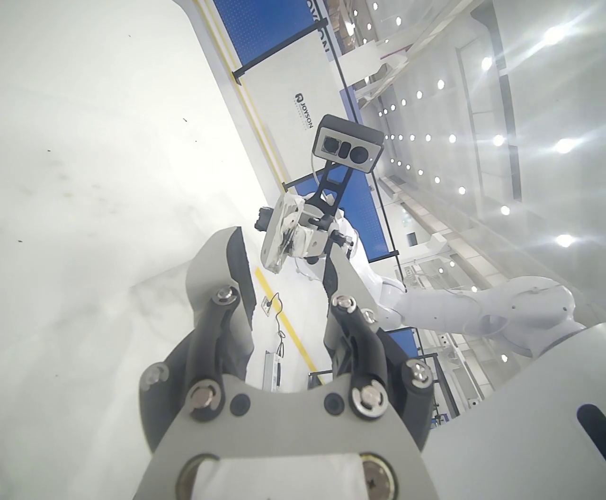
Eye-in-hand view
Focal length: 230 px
Prompt: Taking 4 m as the threshold, is point (248, 44) beyond it from the camera?
Response: Nope.

Prompt: Next, the distance between point (513, 55) and point (485, 225). Measure in meters. Just the number.
Response: 3.73

Prompt: What's the z-distance of point (369, 242) from the camera? Measure in meters. Just the number.
Response: 3.30

Prompt: What distance separates point (96, 379) from the camera? Measure in meters. Just the number.
Response: 0.18

Prompt: Point (519, 68) — depth? Measure in meters. Just the number.
Response: 3.45

Prompt: how far away is point (136, 321) from the camera in this shot
Measure in meters. Just the number.
Response: 0.23

Prompt: If I'm looking through this camera, how far away is point (513, 55)? Measure in meters. Just the number.
Response: 3.43

Prompt: Camera-to-point (485, 225) range? Measure in meters. Just the number.
Response: 5.68

